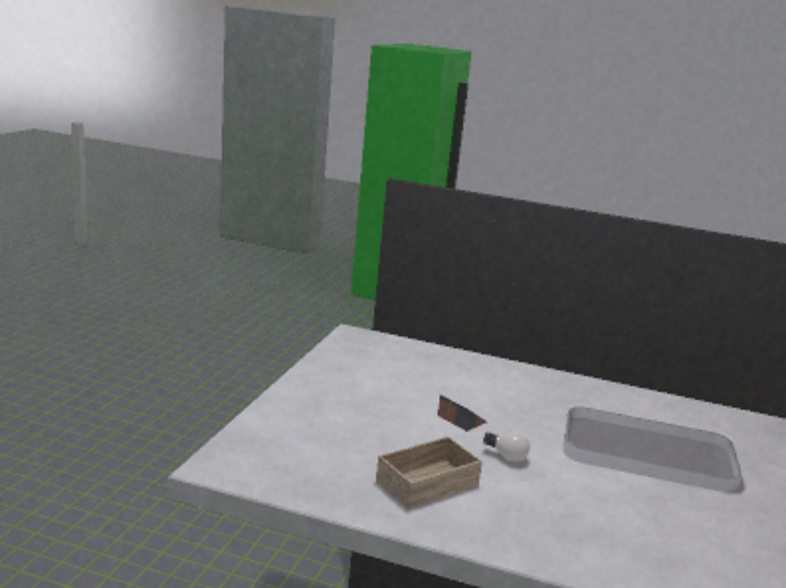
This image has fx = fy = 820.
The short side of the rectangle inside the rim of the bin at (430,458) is 5.6 centimeters.
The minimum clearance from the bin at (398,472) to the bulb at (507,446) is 4.9 centimeters.
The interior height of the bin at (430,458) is 3.0 centimeters.
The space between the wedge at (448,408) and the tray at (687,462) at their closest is 10.0 centimeters.
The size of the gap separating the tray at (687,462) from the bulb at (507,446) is 5.4 centimeters.
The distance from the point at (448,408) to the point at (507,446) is 11.7 centimeters.
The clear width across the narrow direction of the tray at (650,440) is 11.4 centimeters.
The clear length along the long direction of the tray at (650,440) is 20.4 centimeters.
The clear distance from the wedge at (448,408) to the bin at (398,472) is 8.0 centimeters.
